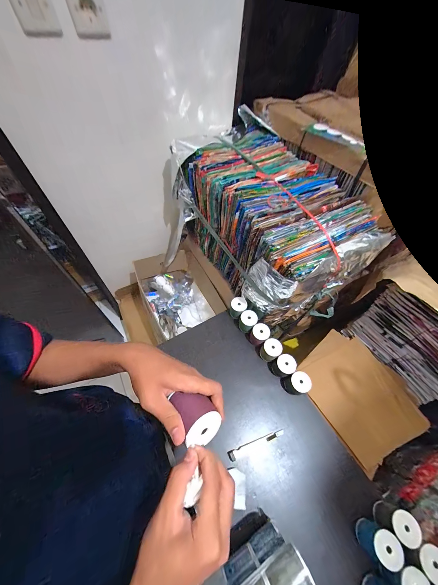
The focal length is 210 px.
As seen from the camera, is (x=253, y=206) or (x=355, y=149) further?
(x=355, y=149)

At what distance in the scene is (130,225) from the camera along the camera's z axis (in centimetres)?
95.0

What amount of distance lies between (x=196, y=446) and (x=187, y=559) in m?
0.086

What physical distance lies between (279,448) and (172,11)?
3.233 ft

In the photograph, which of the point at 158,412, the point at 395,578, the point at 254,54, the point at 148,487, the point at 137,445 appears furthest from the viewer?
the point at 254,54

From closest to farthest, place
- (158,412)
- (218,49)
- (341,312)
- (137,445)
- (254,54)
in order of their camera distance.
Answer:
(158,412) < (137,445) < (218,49) < (254,54) < (341,312)

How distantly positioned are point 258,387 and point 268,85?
1133 mm

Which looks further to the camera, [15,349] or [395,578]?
[395,578]

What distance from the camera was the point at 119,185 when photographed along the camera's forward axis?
0.715 meters

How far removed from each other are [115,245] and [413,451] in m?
1.510

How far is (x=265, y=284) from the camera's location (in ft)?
1.958

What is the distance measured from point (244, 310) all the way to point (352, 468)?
49.4cm

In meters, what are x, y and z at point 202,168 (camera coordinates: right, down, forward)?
(-0.053, -0.387, 0.640)

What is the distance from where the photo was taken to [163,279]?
108.9 cm

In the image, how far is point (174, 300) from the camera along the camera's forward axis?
1026 mm

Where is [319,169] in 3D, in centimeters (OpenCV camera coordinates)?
(33.7, -41.4, 69.3)

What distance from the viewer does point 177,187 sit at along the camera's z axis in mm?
823

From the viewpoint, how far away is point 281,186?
611mm

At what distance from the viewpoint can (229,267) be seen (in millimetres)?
768

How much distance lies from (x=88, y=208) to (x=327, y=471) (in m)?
1.160

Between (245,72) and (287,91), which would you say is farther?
(287,91)

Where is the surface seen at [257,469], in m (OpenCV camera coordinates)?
(0.097, 0.446, 0.519)

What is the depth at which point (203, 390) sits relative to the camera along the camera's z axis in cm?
28.0
